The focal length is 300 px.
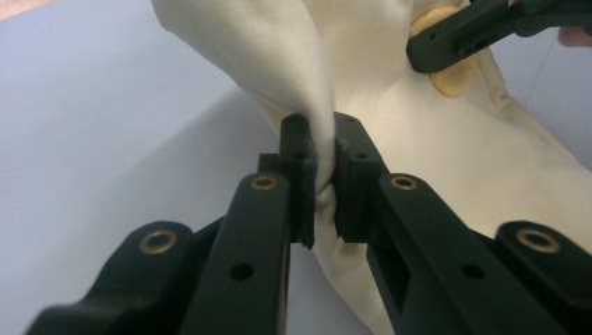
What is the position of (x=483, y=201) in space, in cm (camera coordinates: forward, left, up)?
(17.9, -11.1, -2.0)

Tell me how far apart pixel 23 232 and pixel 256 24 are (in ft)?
0.47

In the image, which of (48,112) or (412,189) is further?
(48,112)

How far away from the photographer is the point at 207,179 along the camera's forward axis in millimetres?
166

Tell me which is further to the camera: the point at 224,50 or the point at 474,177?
the point at 474,177

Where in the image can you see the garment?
(433, 147)

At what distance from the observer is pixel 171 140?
0.17m

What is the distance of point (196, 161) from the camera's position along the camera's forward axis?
17.0 cm

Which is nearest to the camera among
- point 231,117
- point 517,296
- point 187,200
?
point 517,296

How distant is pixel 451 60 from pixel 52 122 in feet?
0.67

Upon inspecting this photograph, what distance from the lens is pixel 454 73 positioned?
0.17m

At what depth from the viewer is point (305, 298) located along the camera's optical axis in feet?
0.49

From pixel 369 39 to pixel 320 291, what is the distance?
0.394ft

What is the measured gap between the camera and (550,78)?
28.0 centimetres

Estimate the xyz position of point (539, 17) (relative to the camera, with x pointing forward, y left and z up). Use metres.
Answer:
(0.118, -0.096, 0.059)

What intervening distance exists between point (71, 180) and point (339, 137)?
0.456ft

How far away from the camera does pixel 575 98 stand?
274 mm

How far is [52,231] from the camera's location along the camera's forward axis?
0.14 m
